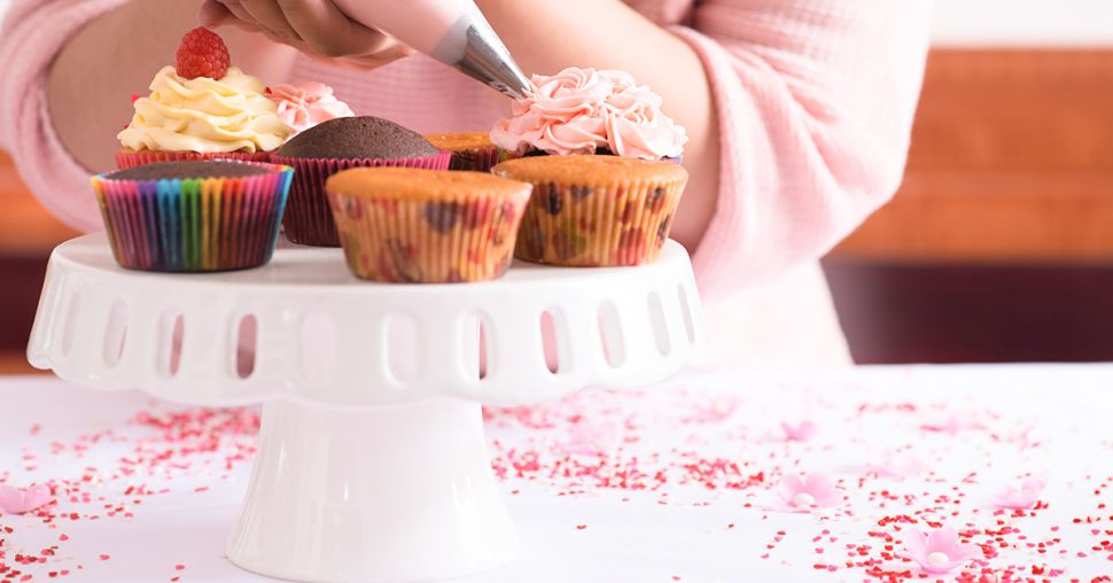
How wide does the hand have to open to take the cupcake with white frosting @ <201, 111>?
(1) 0.3 in (2) 1.3 in (3) 0.6 in (4) 2.4 in
(4)
Out of the cupcake top @ <421, 183> and the pink frosting rosette @ <590, 117>, which one is the farther away?
(1) the pink frosting rosette (2) the cupcake top
(1)
I wonder which is bigger, the cupcake top @ <421, 183> or the pink sugar flower @ <938, 550>.
(1) the cupcake top (2) the pink sugar flower
(1)
Taking depth into account, what's the distance between the cupcake top @ <421, 183> and the pink sugar flower @ <938, 550>?
(1) 9.3 in (2) 5.9 in
(1)
Report the longest visible dimension of the cupcake @ <427, 223>.
(1) 3.6 in (2) 1.0 in (3) 2.4 in (4) 1.6 in
(3)
Along whichever side is longest, how long is the pink frosting rosette @ <590, 117>?
(1) 4.2 in (2) 2.8 in (3) 6.4 in (4) 9.6 in
(2)
Which object, the cupcake with white frosting @ <201, 111> or the rainbow striped cupcake liner @ <194, 219>, has more distance to the camera?
(1) the rainbow striped cupcake liner (2) the cupcake with white frosting
(2)
What depth does the camera see the pink sugar flower @ <938, 550> at?
(1) 41.6 in (2) 29.4 in
(2)
